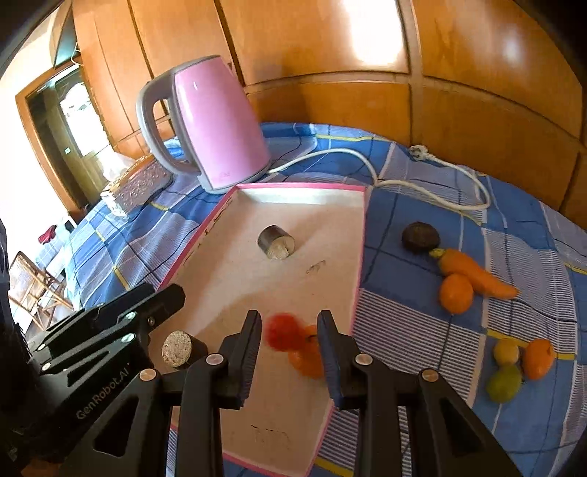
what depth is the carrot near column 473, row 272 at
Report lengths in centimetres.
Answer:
16.5
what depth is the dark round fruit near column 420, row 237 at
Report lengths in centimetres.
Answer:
20.9
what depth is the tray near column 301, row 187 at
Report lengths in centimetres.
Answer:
28.5
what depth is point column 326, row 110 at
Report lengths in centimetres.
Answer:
39.2
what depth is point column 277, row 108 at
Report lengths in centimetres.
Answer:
43.8
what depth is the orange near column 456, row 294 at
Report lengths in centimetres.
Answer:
15.5
